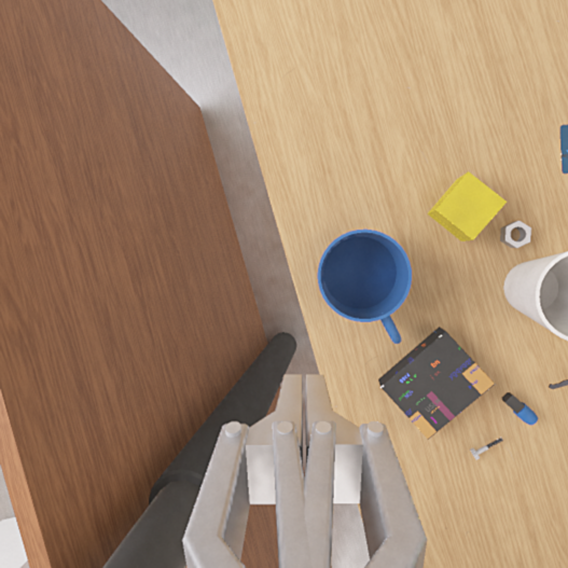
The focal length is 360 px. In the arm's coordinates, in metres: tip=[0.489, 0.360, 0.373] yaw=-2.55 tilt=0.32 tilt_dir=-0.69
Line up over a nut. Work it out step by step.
Nut: at (523, 233)
Spot straight below the gripper: (327, 302)
Offset right in the picture ≈ 0.216 m
Offset up in the picture ≈ 0.079 m
Picture right, in the arm's axes = (cos(yaw), sin(yaw)) = (cos(-2.55), sin(-2.55)) = (-0.830, -0.558)
Picture up, in the arm's axes = (-sin(yaw), cos(yaw)) = (0.558, -0.830)
Move = offset right × picture right + offset up × picture up = 0.216 × (-0.830, -0.558) + 0.079 × (0.558, -0.830) = (-0.135, -0.186) m
New position = tip + move = (0.489, 0.360) + (-0.135, -0.186) = (0.354, 0.174) m
Length of the move = √((-0.135)² + (-0.186)²) = 0.230 m
Lined up before the move (within 0.02 m)? 0.230 ≥ 0.02, so no
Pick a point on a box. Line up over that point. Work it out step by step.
Box: at (434, 382)
Spot straight below the gripper: (327, 302)
Offset right in the picture ≈ 0.117 m
Offset up in the picture ≈ -0.082 m
Picture right, in the arm's axes = (cos(yaw), sin(yaw)) = (cos(-2.55), sin(-2.55)) = (-0.830, -0.558)
Picture up, in the arm's axes = (-sin(yaw), cos(yaw)) = (0.558, -0.830)
Move = offset right × picture right + offset up × picture up = 0.117 × (-0.830, -0.558) + (-0.082) × (0.558, -0.830) = (-0.143, 0.003) m
New position = tip + move = (0.489, 0.360) + (-0.143, 0.003) = (0.346, 0.363) m
Length of the move = √((-0.143)² + 0.003²) = 0.143 m
Lined up before the move (within 0.02 m)? 0.143 ≥ 0.02, so no
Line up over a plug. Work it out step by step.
Plug: at (520, 409)
Spot straight below the gripper: (327, 302)
Offset right in the picture ≈ 0.211 m
Offset up in the picture ≈ -0.114 m
Picture right, in the arm's axes = (cos(yaw), sin(yaw)) = (cos(-2.55), sin(-2.55)) = (-0.830, -0.558)
Picture up, in the arm's axes = (-sin(yaw), cos(yaw)) = (0.558, -0.830)
Move = offset right × picture right + offset up × picture up = 0.211 × (-0.830, -0.558) + (-0.114) × (0.558, -0.830) = (-0.239, -0.023) m
New position = tip + move = (0.489, 0.360) + (-0.239, -0.023) = (0.250, 0.337) m
Length of the move = √((-0.239)² + (-0.023)²) = 0.240 m
Lined up before the move (within 0.02 m)? 0.240 ≥ 0.02, so no
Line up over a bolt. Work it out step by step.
Bolt: at (485, 447)
Spot straight below the gripper: (327, 302)
Offset right in the picture ≈ 0.177 m
Offset up in the picture ≈ -0.163 m
Picture right, in the arm's axes = (cos(yaw), sin(yaw)) = (cos(-2.55), sin(-2.55)) = (-0.830, -0.558)
Picture up, in the arm's axes = (-sin(yaw), cos(yaw)) = (0.558, -0.830)
Move = offset right × picture right + offset up × picture up = 0.177 × (-0.830, -0.558) + (-0.163) × (0.558, -0.830) = (-0.238, 0.037) m
New position = tip + move = (0.489, 0.360) + (-0.238, 0.037) = (0.251, 0.397) m
Length of the move = √((-0.238)² + 0.037²) = 0.241 m
Lined up before the move (within 0.02 m)? 0.241 ≥ 0.02, so no
